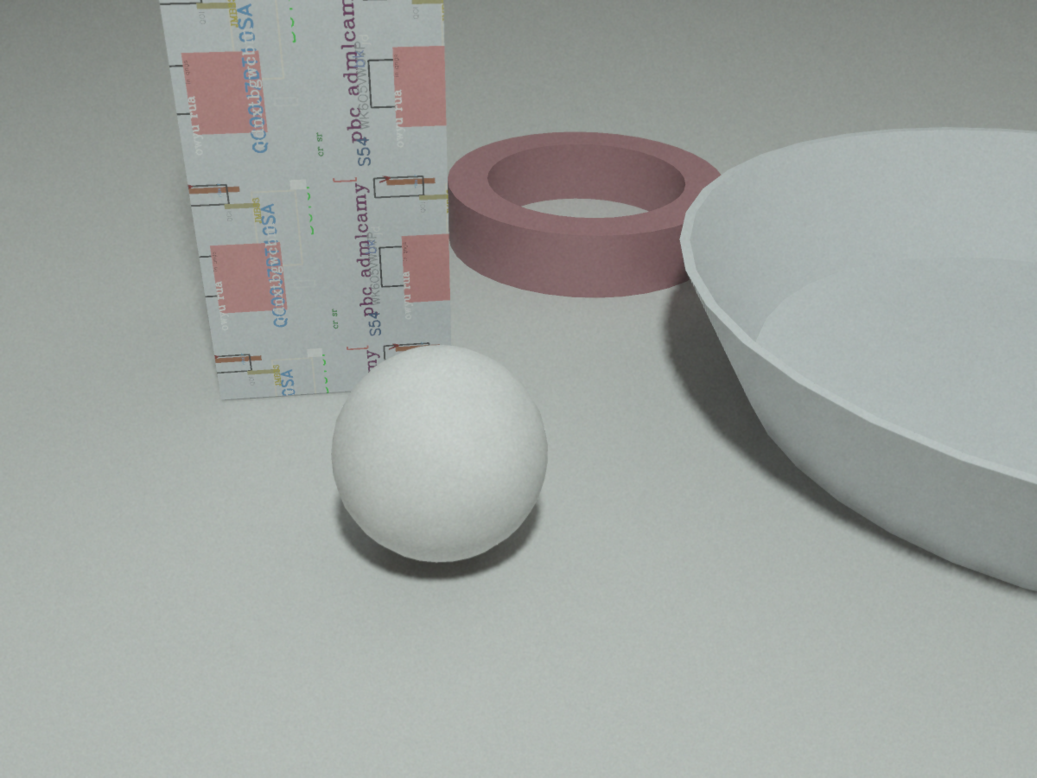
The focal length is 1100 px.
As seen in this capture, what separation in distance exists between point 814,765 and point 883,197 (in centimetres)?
25.1

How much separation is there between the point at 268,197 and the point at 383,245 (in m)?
0.034

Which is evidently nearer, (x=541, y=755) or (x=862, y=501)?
(x=541, y=755)

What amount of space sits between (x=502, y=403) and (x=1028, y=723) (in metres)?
0.131

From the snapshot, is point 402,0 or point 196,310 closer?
point 402,0

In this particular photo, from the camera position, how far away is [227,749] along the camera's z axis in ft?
0.733

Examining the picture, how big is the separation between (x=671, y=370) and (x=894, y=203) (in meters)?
0.127

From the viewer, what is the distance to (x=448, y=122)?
21.70 inches

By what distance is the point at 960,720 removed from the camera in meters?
0.232

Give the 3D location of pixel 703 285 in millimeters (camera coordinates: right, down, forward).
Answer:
(51, -28, 302)

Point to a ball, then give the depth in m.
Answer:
(439, 453), 0.241 m

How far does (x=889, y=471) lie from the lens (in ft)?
0.848

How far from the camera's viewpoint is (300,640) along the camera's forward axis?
0.249 m

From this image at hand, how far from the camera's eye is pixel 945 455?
237 mm

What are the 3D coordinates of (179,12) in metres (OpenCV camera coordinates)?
(-0.084, -0.093, 0.272)

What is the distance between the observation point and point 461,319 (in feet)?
1.240

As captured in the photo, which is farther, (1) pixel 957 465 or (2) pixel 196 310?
(2) pixel 196 310

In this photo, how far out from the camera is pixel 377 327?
32.7 centimetres
